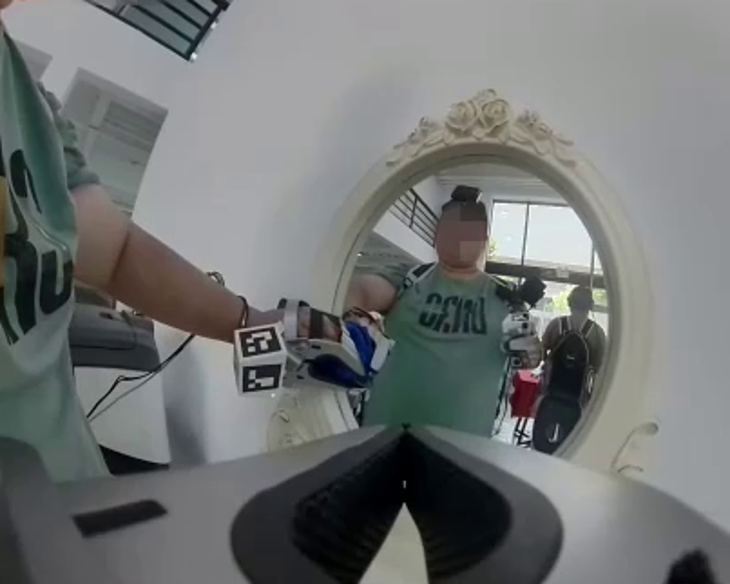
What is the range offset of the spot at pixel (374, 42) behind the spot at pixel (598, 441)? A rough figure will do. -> About 285mm
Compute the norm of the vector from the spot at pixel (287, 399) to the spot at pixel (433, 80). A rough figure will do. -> About 670mm
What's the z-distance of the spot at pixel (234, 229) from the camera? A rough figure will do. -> About 713mm
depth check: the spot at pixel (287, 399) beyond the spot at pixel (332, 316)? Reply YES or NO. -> YES
